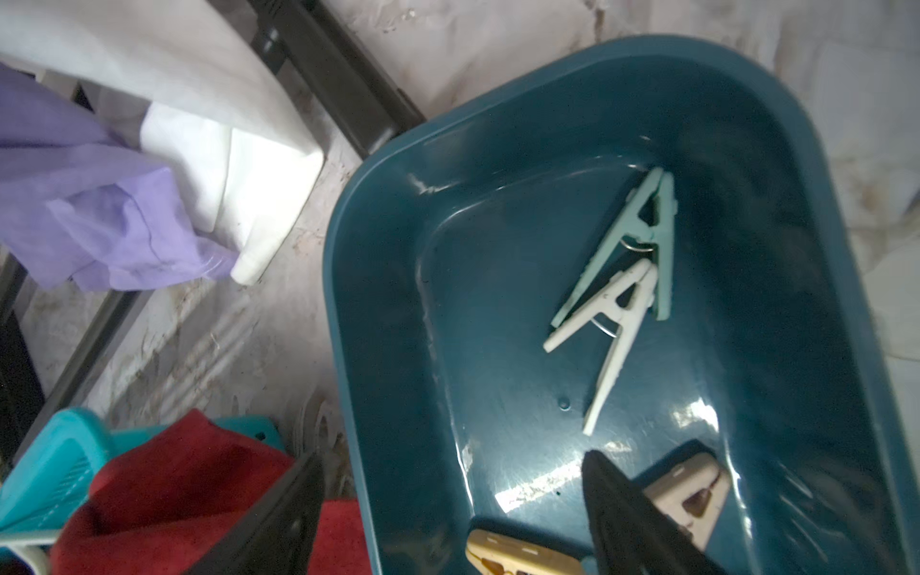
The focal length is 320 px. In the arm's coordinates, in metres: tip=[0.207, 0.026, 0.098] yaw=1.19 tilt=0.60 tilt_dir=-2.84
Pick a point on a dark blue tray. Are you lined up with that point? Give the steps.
Dark blue tray: pixel (379, 307)
Where the gripper would land if lowered straight down: (517, 386)
Gap right in the picture ≈ -0.061 m
Gap up in the picture ≈ 0.039 m
Picture right, in the arm's axes = (cos(yaw), sin(yaw)) = (cos(1.19), sin(1.19)) = (0.372, 0.928)
Picture up, in the arm's axes = (-sin(yaw), cos(yaw)) = (-0.928, 0.372)
Move = gap right × picture right + gap up × picture up = -0.061 × (0.372, 0.928) + 0.039 × (-0.928, 0.372) = (-0.059, -0.042) m
Goal = tip + move = (0.207, 0.026) + (-0.059, -0.042) = (0.148, -0.016) m
Length of the move = √((-0.059)² + (-0.042)²) = 0.072 m
Lined up (within 0.02 m)? 0.072 ≥ 0.02, so no
